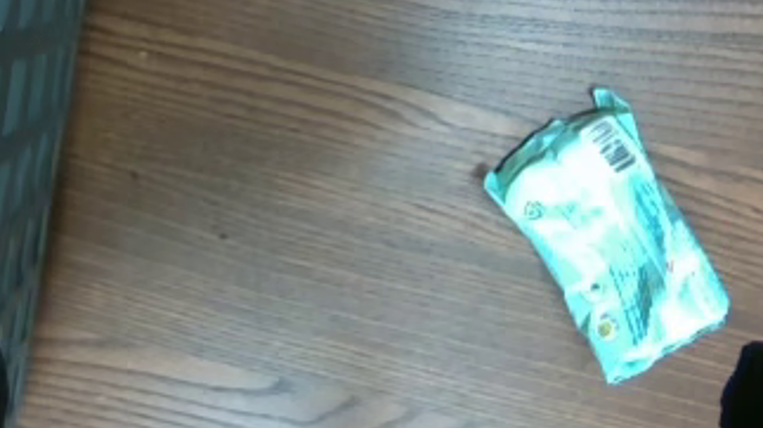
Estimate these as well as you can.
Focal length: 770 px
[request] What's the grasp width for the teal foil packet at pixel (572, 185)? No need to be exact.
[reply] 65 millimeters.
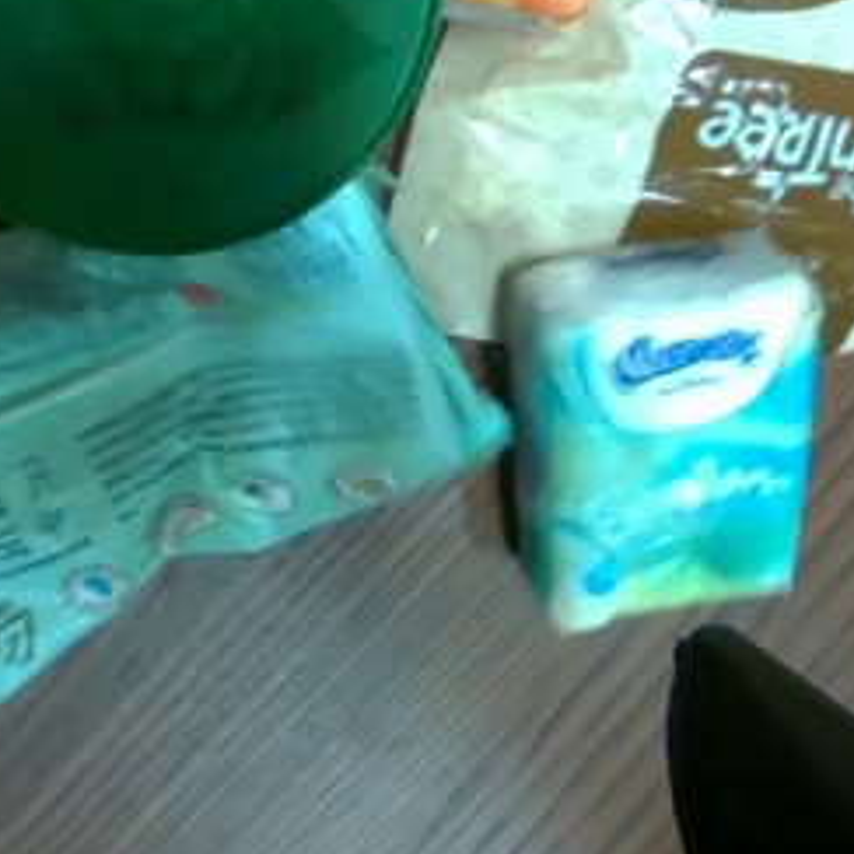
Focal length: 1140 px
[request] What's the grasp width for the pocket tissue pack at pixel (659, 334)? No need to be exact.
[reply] 55 millimeters.
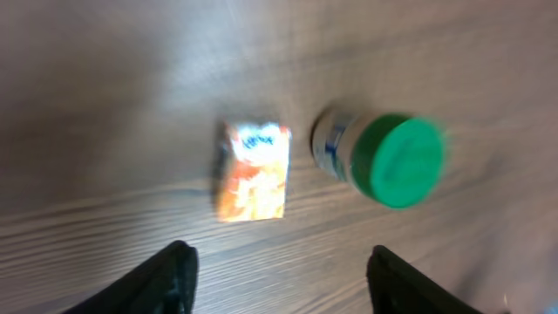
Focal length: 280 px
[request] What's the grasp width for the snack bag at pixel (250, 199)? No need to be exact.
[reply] 50 millimeters.
